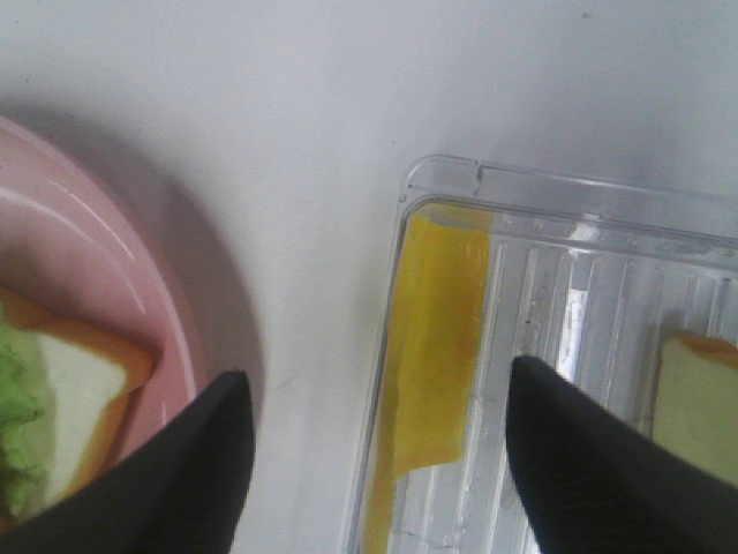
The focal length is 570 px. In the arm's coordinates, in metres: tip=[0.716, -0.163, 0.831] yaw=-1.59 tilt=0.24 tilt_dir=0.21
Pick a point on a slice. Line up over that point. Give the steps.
Slice: at (695, 414)
Spot straight below the gripper: (377, 312)
Error right in the picture ≈ 0.098 m
Error up in the picture ≈ -0.023 m
Picture right, in the arm's axes = (cos(yaw), sin(yaw)) = (cos(-1.59), sin(-1.59)) = (-0.019, -1.000)
Picture up, in the arm's axes = (-sin(yaw), cos(yaw)) = (1.000, -0.019)
Move = error right · picture right + error up · picture up = 0.098 · (-0.019, -1.000) + (-0.023) · (1.000, -0.019) = (-0.025, -0.098) m
Target = tip + move = (0.716, -0.163) + (-0.025, -0.098) = (0.691, -0.261) m
Distance to move = √((-0.025)² + (-0.098)²) = 0.101 m
Lined up before moving (within 0.02 m)? 0.101 ≥ 0.02, so no
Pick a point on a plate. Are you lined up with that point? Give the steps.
Plate: at (75, 254)
Spot straight below the gripper: (377, 312)
Error right in the picture ≈ -0.104 m
Error up in the picture ≈ 0.020 m
Picture right, in the arm's axes = (cos(yaw), sin(yaw)) = (cos(-1.59), sin(-1.59)) = (-0.019, -1.000)
Picture up, in the arm's axes = (-sin(yaw), cos(yaw)) = (1.000, -0.019)
Move = error right · picture right + error up · picture up = -0.104 · (-0.019, -1.000) + 0.020 · (1.000, -0.019) = (0.022, 0.104) m
Target = tip + move = (0.716, -0.163) + (0.022, 0.104) = (0.738, -0.059) m
Distance to move = √(0.022² + 0.104²) = 0.106 m
Lined up (within 0.02 m)? 0.106 ≥ 0.02, so no
